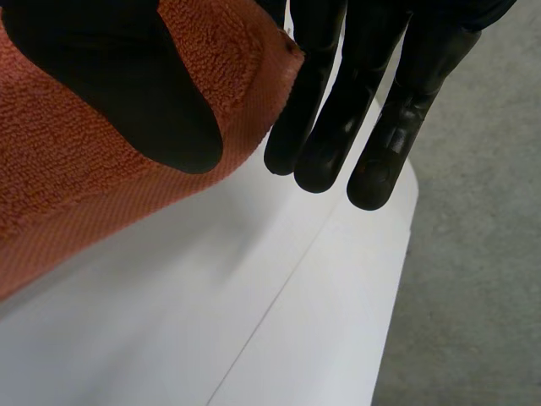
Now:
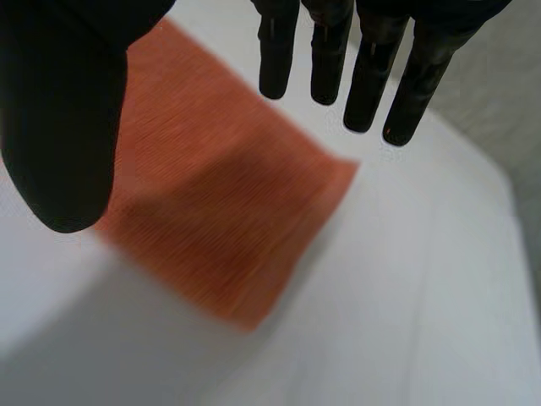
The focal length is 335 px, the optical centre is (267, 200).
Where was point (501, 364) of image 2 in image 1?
[336, 371]
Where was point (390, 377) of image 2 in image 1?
[198, 380]
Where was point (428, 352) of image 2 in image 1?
[261, 354]
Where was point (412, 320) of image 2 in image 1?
[256, 317]
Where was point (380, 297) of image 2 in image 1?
[227, 284]
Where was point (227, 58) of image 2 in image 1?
out of view
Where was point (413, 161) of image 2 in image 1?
hidden
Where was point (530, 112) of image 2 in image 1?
[458, 131]
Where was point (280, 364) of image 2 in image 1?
[35, 356]
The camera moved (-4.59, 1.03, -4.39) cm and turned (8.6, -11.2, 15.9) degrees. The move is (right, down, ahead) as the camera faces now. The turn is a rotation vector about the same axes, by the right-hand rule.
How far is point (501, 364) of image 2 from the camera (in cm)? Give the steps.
Same point in image 1: (336, 371)
Lens distortion: small
With the camera's turn undone = (336, 371) rotated by (-8.6, 11.2, -15.9) degrees = (480, 416)
Parallax in y = 416 - 364 = 52 px
Pixels from centre = 416 - 200 = 216 px
Depth = (focal length * move down - pixels from centre * move ahead) / parallax = (335 * 1.03 - 216 * (-4.39)) / 52 = (345.05 - (-948.24)) / 52 = 1293.29 / 52 = 24.9 cm
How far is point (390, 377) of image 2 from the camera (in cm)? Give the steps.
Same point in image 1: (198, 380)
Lens distortion: small
With the camera's turn undone = (198, 380) rotated by (-8.6, 11.2, -15.9) degrees = (324, 453)
Parallax in y = 453 - 377 = 76 px
Pixels from centre = 453 - 200 = 253 px
Depth = (focal length * move down - pixels from centre * move ahead) / parallax = (335 * 1.03 - 253 * (-4.39)) / 76 = (345.05 - (-1110.67)) / 76 = 1455.72 / 76 = 19.2 cm
